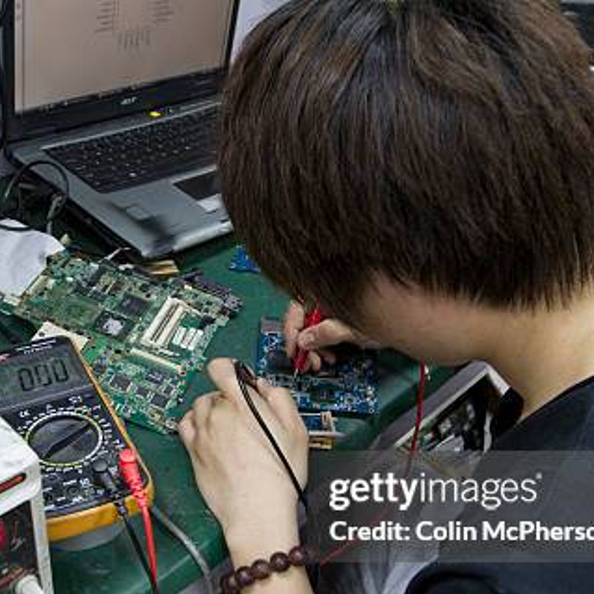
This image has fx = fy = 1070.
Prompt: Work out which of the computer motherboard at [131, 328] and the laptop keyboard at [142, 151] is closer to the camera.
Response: That would be the computer motherboard.

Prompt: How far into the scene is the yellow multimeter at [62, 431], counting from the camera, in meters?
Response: That's 0.916 m.

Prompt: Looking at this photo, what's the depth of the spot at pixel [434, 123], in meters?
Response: Its depth is about 0.766 m.

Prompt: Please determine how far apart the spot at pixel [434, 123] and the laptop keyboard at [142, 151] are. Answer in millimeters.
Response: approx 616 mm

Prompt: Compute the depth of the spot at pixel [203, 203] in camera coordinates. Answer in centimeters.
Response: I'd estimate 125.9 cm.

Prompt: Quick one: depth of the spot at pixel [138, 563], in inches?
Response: 36.2 in, roughly.

